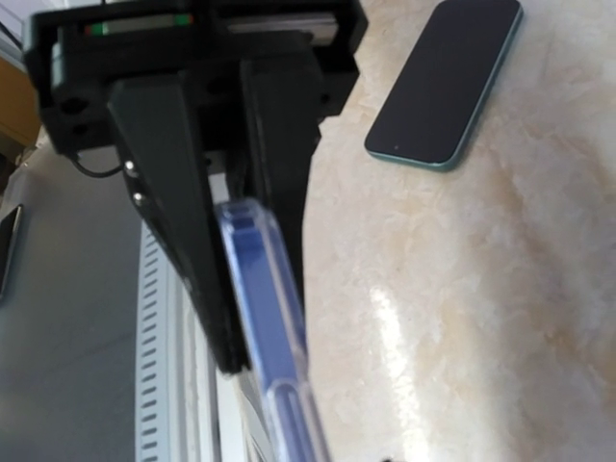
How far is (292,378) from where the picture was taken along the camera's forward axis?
92 mm

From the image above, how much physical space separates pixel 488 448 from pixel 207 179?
19.1 cm

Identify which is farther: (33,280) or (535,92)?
(33,280)

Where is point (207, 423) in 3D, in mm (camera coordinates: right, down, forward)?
(-66, 133, 324)

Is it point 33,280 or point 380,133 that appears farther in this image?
point 33,280

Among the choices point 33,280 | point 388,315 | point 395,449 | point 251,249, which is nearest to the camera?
point 251,249

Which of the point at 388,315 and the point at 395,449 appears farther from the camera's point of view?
the point at 388,315

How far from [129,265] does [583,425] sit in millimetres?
398

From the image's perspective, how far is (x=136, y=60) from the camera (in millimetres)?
116

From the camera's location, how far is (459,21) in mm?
335

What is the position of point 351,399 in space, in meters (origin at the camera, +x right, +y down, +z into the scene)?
(0.028, 0.097, 0.273)

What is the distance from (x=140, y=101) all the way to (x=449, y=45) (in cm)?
27.9

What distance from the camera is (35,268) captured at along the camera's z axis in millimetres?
591

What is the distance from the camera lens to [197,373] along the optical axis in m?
0.348

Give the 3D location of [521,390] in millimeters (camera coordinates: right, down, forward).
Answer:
(106, 78, 222)

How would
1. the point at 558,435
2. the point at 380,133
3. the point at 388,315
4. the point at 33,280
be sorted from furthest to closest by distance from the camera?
the point at 33,280 > the point at 380,133 > the point at 388,315 > the point at 558,435

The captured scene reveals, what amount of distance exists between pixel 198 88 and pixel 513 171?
21.0cm

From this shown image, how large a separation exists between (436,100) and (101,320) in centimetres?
35.7

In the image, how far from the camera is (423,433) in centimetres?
24.1

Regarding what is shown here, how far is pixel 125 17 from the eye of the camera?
4.81 inches

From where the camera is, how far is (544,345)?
0.224 metres

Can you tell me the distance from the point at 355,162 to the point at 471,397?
0.182 metres

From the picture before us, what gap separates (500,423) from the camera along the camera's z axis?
0.725 feet
